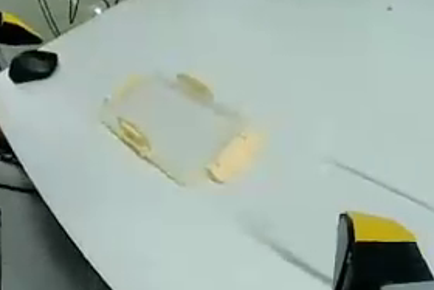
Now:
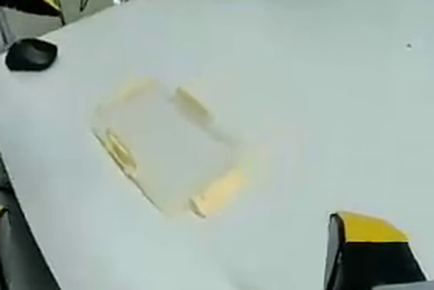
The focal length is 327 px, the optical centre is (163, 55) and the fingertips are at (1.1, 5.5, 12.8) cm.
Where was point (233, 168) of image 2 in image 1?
[241, 137]
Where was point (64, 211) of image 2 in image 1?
[88, 200]
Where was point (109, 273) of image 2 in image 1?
[138, 247]
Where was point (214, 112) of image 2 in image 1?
[214, 90]
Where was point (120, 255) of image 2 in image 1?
[146, 228]
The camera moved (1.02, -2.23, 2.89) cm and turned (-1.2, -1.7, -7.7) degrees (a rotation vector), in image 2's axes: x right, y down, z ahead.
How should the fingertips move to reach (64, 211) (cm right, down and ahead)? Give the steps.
In image 1: (88, 200)
Lens distortion: too large to triangulate
Estimated depth ≈ 28.5 cm
Right of the camera ≈ -9.7 cm
Down from the camera ≈ 15.3 cm
Offset = (right, down, depth) - fingertips = (-9.7, 15.3, 28.5) - (1.1, 5.5, 12.8) = (-10.8, 9.8, 15.7) cm
Between the fingers? no
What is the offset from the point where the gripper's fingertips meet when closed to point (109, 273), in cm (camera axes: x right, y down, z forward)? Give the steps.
In image 1: (138, 247)
Lens distortion: too large to triangulate
Estimated depth ≈ 22.9 cm
Right of the camera ≈ -4.6 cm
Down from the camera ≈ 18.4 cm
Offset = (right, down, depth) - fingertips = (-4.6, 18.4, 22.9) - (1.1, 5.5, 12.8) = (-5.7, 12.9, 10.1) cm
Between the fingers? no
